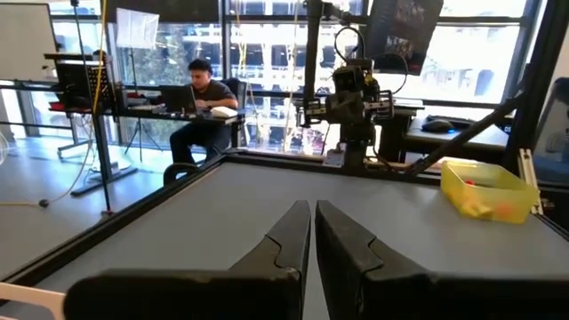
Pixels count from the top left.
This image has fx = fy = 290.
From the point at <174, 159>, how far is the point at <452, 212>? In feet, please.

approximately 9.0 feet

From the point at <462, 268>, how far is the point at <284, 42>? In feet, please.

approximately 10.2 feet

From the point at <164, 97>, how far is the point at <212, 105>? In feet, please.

approximately 1.3 feet

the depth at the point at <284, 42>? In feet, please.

approximately 10.3 feet

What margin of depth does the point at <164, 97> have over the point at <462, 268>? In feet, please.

approximately 6.4 feet

